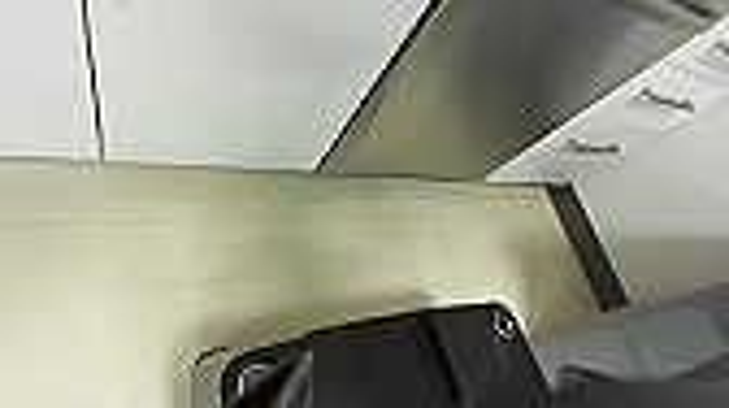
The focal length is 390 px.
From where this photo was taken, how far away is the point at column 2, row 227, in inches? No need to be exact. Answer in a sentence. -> From the viewpoint of this photo, the point at column 2, row 227 is 30 in away.
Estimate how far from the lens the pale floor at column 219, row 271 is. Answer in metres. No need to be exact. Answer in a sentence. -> The pale floor at column 219, row 271 has a depth from the camera of 0.91 m.
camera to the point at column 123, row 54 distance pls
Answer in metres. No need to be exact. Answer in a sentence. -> The depth of the point at column 123, row 54 is 0.60 m.
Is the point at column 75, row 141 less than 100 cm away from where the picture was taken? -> yes
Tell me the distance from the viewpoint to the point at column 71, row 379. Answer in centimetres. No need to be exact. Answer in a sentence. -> The camera sees the point at column 71, row 379 at a depth of 73 cm.
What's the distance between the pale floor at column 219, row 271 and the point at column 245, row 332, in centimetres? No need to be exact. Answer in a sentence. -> The actual distance between the pale floor at column 219, row 271 and the point at column 245, row 332 is close to 15 cm.
